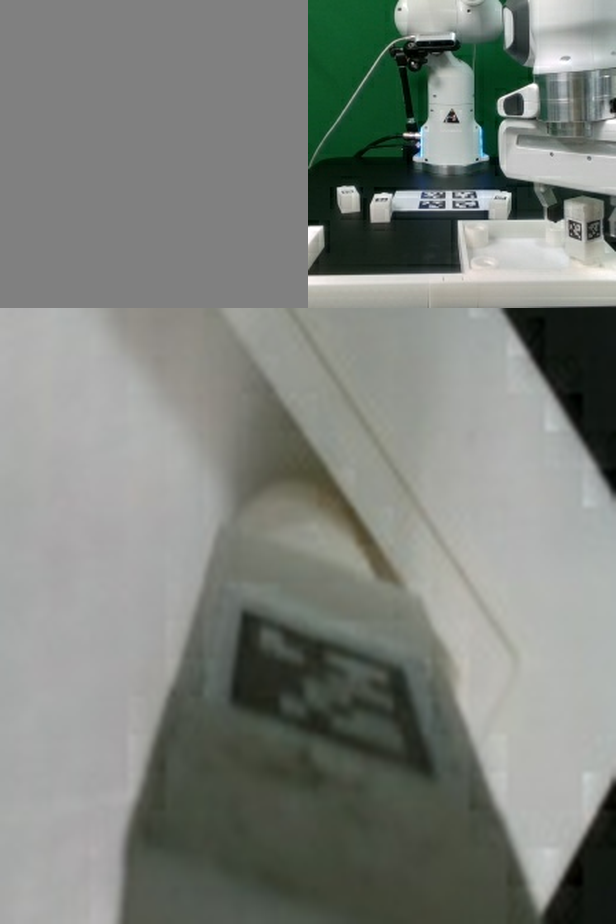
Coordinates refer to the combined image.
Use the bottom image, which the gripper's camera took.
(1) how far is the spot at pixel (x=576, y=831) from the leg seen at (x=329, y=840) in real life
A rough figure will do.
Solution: Roughly 8 cm in a straight line.
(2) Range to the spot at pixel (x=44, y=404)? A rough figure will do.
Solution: Roughly 14 cm from the viewpoint.
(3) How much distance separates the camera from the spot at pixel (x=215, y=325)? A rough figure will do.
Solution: Looks like 14 cm.
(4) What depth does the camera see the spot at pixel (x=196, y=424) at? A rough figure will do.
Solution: Approximately 14 cm.
